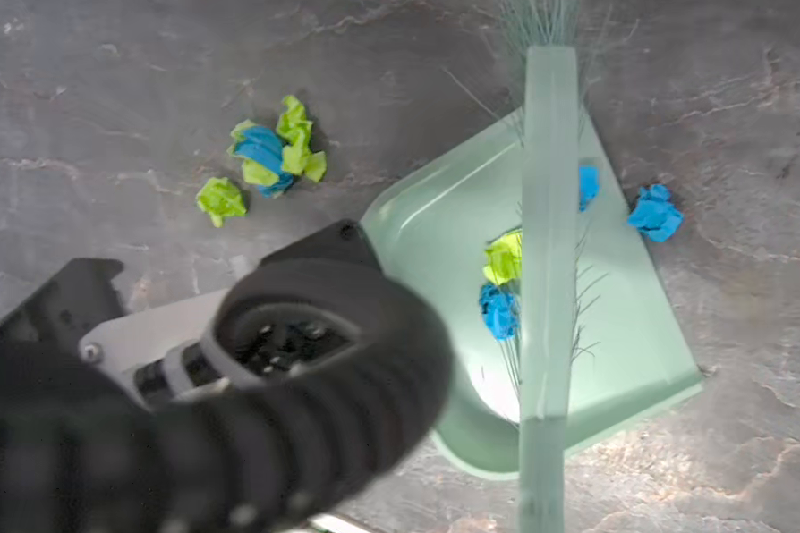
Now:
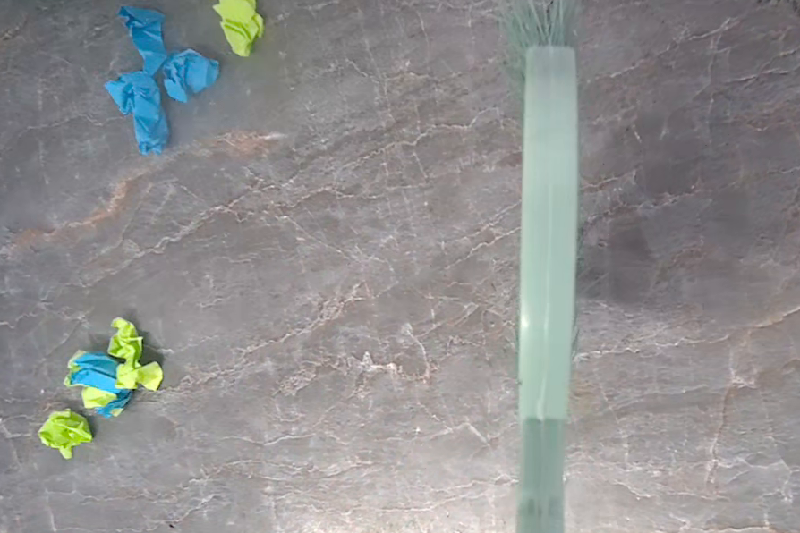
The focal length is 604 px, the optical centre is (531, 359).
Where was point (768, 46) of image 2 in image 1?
out of view
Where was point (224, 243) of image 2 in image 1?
[412, 40]
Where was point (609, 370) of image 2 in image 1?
[792, 278]
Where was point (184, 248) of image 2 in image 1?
[368, 34]
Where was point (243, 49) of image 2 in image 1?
out of view
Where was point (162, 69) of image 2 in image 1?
out of view
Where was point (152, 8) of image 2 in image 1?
out of view
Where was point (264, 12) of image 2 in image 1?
out of view
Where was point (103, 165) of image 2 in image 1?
out of view
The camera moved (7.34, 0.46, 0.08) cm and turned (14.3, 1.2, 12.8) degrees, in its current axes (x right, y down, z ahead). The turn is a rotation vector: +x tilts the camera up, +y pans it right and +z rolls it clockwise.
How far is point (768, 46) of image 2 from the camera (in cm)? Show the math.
In image 1: out of view, so can't triangulate
Depth by eye: about 25.7 cm
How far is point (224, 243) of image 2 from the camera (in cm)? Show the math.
In image 1: (412, 40)
Lens distortion: small, but non-square pixels can throw off triangulation
Depth by eye: about 31.0 cm
